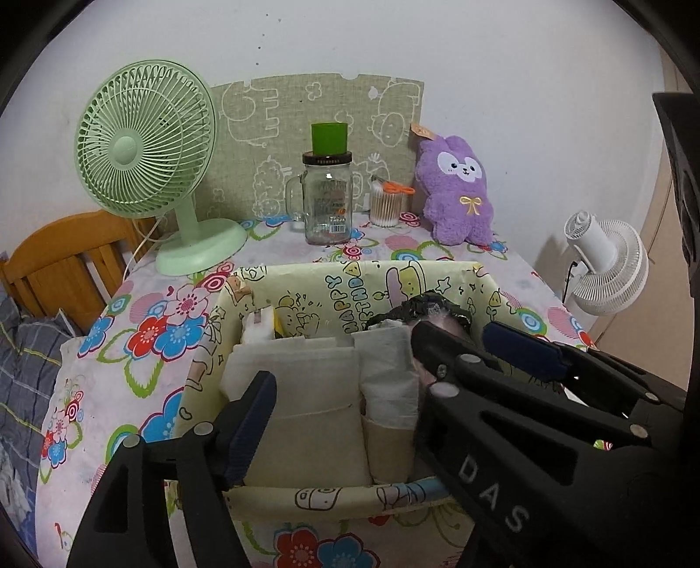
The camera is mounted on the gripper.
* **the spot at pixel (403,271) depth value:** 19.3 centimeters
* **the spot at pixel (224,177) depth beyond the spot at pixel (480,304):** 24.6 centimeters
* **depth to the spot at pixel (224,414):** 7.6 centimeters
* **viewer distance to the spot at pixel (271,427):** 11.7 centimeters
* **viewer distance to the spot at pixel (296,219):** 48.7 centimeters
* **the spot at pixel (433,156) observed depth:** 40.3 centimeters
